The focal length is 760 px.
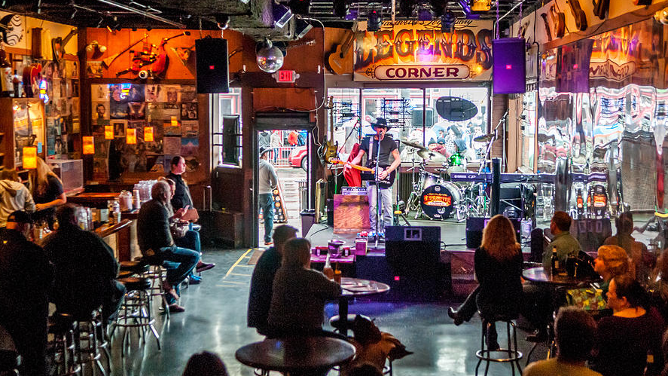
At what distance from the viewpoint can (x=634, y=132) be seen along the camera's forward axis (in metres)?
6.54

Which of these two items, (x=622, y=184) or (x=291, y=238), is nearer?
(x=291, y=238)

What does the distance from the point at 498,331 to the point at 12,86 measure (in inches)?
281

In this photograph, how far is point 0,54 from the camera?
9392 mm

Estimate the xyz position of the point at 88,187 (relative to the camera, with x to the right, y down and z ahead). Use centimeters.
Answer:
(-414, -1, 1279)

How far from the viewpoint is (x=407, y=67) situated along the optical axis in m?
13.3

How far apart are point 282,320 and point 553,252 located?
9.36 feet

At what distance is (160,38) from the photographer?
1281 centimetres

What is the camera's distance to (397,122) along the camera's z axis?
14.0 metres

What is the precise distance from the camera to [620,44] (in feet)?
23.0

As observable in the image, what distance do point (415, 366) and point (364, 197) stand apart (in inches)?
149

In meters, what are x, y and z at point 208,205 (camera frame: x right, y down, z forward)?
(-2.17, 0.30, 13.05)

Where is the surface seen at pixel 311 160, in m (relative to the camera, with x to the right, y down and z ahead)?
(-0.38, -0.47, 12.80)

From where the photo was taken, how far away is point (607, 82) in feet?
24.2

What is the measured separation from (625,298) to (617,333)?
10.1 inches

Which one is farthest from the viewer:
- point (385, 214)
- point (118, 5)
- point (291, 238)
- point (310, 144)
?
point (310, 144)

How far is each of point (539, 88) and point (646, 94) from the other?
4.74 m

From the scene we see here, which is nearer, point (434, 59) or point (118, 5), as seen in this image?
point (118, 5)

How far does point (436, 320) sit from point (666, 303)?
11.6 feet

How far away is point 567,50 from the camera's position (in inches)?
358

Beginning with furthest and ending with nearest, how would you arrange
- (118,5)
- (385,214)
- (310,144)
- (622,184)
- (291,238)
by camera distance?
(310,144)
(385,214)
(118,5)
(622,184)
(291,238)

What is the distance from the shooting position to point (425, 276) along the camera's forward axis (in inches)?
368

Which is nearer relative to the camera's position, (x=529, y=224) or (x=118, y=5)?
(x=118, y=5)
